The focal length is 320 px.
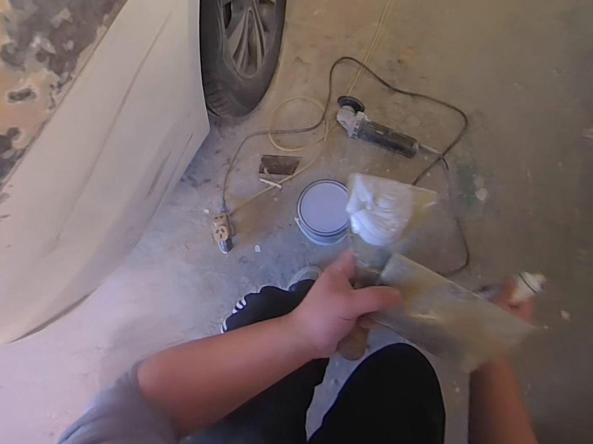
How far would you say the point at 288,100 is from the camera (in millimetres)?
1080

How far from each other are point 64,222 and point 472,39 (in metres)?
1.354

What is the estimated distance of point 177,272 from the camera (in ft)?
3.287

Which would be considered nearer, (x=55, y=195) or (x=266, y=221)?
(x=55, y=195)

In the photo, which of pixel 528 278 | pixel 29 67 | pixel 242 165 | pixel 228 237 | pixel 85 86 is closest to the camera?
pixel 29 67

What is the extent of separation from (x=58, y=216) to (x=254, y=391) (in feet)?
1.198

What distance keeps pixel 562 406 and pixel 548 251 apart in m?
0.510

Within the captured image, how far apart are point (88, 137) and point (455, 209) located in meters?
0.961

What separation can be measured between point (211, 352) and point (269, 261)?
2.049ft

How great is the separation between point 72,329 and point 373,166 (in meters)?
1.090

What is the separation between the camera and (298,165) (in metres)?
1.043

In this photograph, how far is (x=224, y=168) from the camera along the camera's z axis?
41.54 inches

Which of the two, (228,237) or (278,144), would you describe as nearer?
(228,237)

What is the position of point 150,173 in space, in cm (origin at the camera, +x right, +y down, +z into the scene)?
(-27.1, -9.0, 58.8)

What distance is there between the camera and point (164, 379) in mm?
349

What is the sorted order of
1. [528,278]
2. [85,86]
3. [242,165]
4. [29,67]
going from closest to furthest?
1. [29,67]
2. [85,86]
3. [528,278]
4. [242,165]

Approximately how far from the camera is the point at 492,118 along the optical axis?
1027mm

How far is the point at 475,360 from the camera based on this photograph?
309 mm

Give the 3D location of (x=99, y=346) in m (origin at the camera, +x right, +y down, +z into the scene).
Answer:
(-0.617, 0.390, 0.991)

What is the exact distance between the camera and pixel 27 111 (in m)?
0.354

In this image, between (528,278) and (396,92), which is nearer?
(528,278)

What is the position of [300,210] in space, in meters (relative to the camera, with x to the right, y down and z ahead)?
(0.010, -0.031, 0.853)

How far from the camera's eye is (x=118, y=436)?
31.8 centimetres
